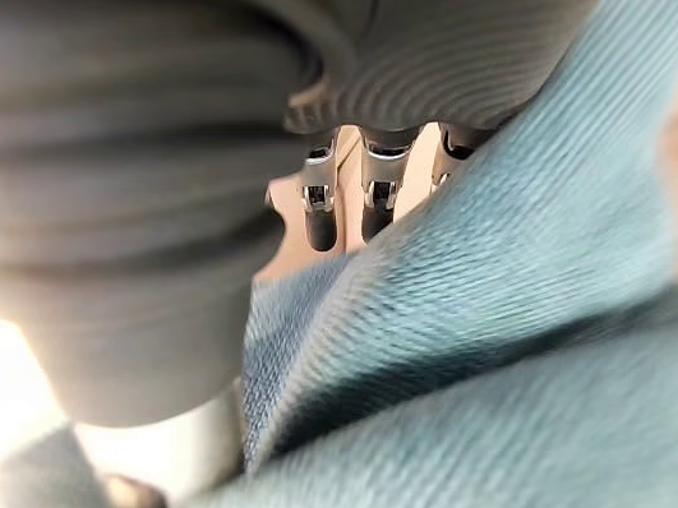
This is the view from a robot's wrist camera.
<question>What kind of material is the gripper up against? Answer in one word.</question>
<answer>Fabric</answer>
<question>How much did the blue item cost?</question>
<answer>I can't tell its price from the photo.</answer>
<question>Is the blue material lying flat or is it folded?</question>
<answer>It is folded, with a deep crease running across it.</answer>
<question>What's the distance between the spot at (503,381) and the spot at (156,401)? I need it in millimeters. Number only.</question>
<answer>65</answer>
